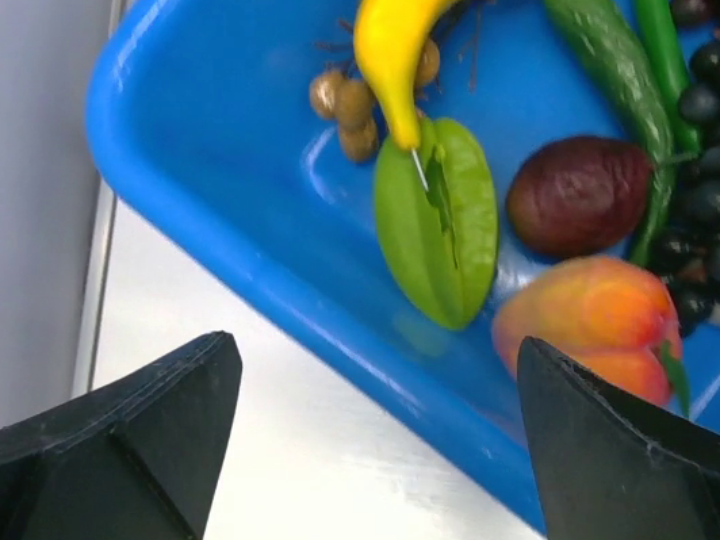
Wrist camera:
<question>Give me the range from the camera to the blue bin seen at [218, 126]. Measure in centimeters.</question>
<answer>26cm.</answer>
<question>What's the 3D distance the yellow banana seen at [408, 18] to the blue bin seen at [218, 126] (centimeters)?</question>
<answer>9cm.</answer>
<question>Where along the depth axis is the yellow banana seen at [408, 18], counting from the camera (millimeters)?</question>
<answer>243mm.</answer>
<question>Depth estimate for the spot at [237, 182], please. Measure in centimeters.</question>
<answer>26cm.</answer>
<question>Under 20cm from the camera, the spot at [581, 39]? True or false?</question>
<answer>False.</answer>
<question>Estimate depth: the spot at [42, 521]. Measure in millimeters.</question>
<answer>71mm.</answer>
